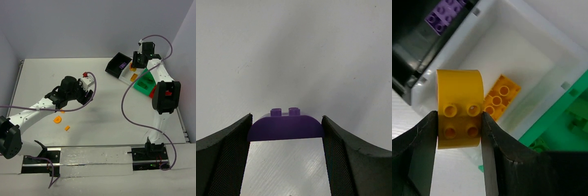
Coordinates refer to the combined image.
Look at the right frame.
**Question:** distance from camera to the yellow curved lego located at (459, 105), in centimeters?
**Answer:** 13.5 cm

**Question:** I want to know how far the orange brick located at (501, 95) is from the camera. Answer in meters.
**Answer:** 0.249 m

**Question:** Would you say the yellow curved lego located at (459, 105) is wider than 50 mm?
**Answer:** No

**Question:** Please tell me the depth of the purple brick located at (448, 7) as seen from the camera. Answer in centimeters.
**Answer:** 24.9 cm

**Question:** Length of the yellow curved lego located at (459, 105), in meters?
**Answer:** 0.057 m

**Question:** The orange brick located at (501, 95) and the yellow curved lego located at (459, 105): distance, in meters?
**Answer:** 0.125 m

